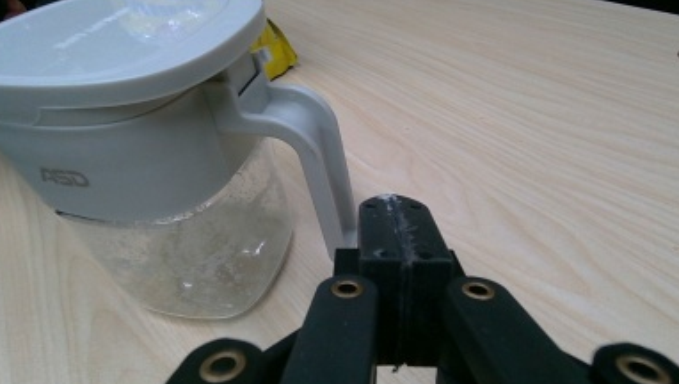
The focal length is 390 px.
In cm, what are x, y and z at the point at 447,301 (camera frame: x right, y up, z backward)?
(1.9, -2.0, -6.9)

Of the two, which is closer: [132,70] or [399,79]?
[132,70]

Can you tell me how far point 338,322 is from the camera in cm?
6.2

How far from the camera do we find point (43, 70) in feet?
0.339

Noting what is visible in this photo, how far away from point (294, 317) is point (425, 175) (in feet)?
0.375

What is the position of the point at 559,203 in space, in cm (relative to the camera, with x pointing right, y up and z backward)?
(11.9, -0.6, -20.4)

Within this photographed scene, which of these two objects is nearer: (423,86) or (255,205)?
(255,205)

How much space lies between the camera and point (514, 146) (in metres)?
0.242

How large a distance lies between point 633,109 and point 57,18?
324 millimetres

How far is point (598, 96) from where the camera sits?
0.276 metres

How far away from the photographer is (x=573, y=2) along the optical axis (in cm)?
41.3

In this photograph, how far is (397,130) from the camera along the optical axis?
0.869 feet

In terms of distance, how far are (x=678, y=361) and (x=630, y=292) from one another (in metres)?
0.030

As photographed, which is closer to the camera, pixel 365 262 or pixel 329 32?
pixel 365 262

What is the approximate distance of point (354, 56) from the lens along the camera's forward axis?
0.358 meters

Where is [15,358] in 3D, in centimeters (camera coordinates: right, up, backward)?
(-13.8, -7.1, -16.8)

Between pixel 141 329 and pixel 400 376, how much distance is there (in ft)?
0.376

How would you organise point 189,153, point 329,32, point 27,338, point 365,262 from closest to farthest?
point 365,262 < point 189,153 < point 27,338 < point 329,32

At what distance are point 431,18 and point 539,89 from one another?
171 mm

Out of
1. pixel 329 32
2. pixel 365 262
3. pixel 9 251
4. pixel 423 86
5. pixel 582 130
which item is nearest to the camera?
pixel 365 262

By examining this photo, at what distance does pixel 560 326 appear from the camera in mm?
155

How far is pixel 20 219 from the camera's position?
233mm

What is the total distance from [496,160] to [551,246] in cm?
6.7
